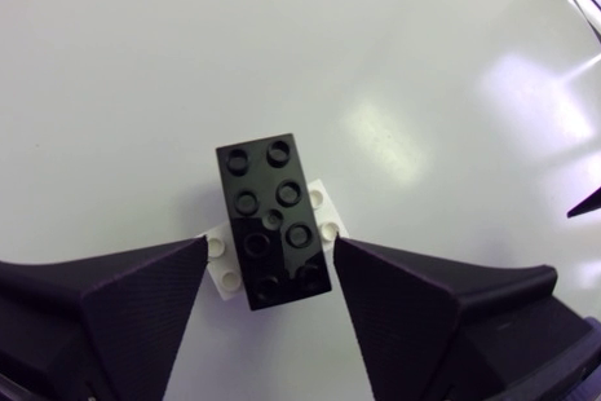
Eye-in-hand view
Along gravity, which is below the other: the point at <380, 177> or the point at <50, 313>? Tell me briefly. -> The point at <380, 177> is lower.
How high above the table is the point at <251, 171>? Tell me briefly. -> It's 2.7 cm up.
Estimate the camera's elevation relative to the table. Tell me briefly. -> It's 14.8 cm up.
